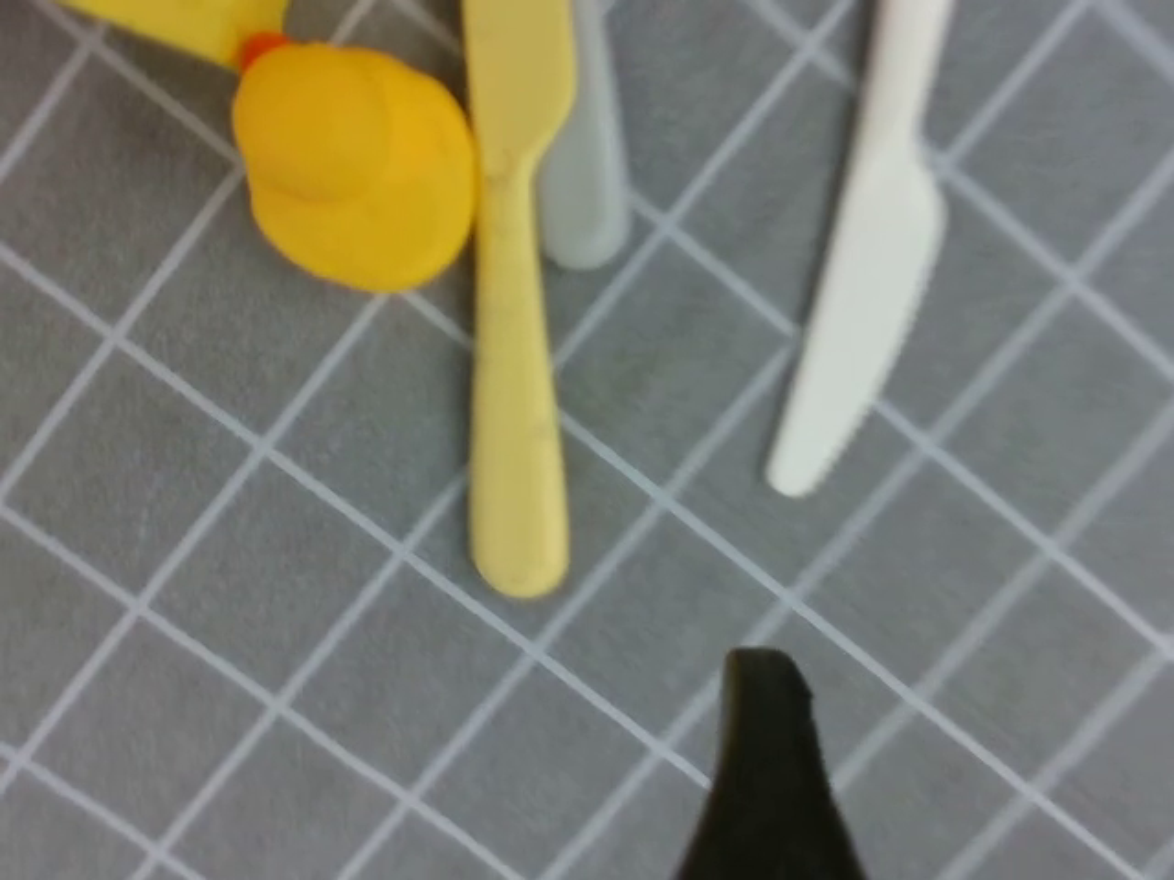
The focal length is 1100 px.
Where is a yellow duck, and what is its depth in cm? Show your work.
Pixel: (360, 165)
Opposite edges: (242, 154), (475, 183)
Apparent span = sqrt((475 - 242)^2 + (183 - 154)^2) = 235 px
True span: about 4.7 cm
Depth = focal length * true span / apparent span = 1100 * 4.7 / 235 = 22.0 cm
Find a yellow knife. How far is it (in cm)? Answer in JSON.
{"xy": [514, 310], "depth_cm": 24.1}
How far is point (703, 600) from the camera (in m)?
0.26
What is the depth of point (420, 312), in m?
0.25
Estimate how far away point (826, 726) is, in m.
0.27
